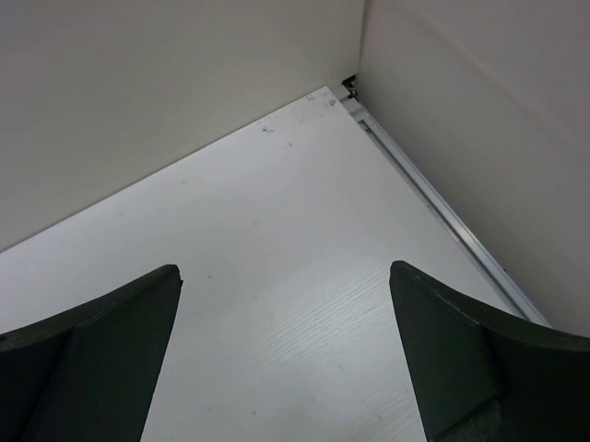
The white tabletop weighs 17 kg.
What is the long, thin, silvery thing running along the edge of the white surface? A metal rail
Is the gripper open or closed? The gripper is open.
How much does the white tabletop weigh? 17 kg
Would you say the spot at (433, 198) is left or right of the gripper? Looks like right.
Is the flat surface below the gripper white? Yes, the flat surface is white.
